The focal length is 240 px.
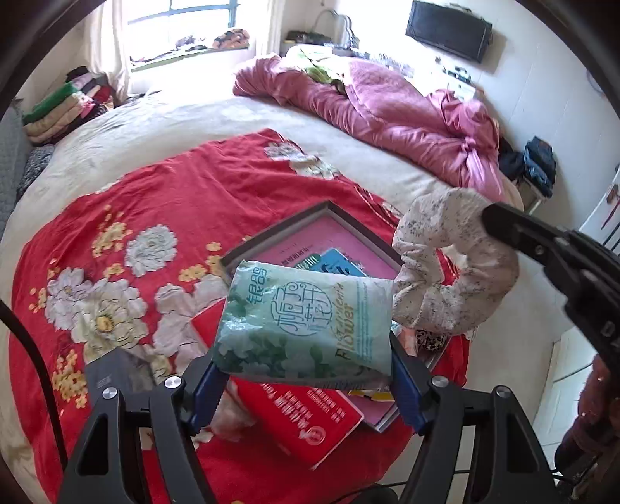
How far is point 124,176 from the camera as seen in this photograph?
431mm

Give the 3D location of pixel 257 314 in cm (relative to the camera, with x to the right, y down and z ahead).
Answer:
(-2.0, 1.8, 9.4)

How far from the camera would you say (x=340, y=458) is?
214mm

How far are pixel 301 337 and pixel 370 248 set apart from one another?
33.4 centimetres

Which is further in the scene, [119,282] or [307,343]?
[119,282]

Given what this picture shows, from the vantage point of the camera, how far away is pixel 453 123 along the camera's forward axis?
0.61 metres

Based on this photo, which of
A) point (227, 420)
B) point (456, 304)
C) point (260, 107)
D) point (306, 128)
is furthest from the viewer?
point (260, 107)

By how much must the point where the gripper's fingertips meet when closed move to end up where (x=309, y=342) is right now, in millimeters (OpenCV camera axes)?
(1, -8, -42)

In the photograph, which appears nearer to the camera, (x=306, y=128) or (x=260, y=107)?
(x=306, y=128)

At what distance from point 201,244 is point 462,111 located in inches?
34.53

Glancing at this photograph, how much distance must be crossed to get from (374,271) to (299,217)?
15.3cm

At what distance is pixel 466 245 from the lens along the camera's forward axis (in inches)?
4.71

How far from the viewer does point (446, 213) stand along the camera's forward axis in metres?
0.12

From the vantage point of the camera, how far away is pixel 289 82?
2.394 ft

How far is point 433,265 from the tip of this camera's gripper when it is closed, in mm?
94

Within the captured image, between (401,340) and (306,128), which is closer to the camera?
(401,340)

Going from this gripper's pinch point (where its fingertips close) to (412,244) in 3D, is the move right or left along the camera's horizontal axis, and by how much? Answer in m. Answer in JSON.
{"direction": "right", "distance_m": 0.071}

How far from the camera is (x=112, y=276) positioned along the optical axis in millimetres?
307

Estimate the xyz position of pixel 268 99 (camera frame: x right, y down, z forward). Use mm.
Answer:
(-170, -746, 832)

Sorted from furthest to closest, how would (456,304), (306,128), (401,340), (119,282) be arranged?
(306,128)
(119,282)
(401,340)
(456,304)

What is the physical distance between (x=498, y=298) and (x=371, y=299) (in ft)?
0.30

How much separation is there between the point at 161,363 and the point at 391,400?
292 mm

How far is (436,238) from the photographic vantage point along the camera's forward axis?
135 mm

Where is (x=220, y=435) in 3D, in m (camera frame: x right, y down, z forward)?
(-0.089, 0.167, 0.188)

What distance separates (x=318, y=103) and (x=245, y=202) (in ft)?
1.89

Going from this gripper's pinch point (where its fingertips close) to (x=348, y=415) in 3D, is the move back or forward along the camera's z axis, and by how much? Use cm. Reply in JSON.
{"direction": "forward", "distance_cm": 5.0}

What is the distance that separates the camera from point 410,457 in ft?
2.00
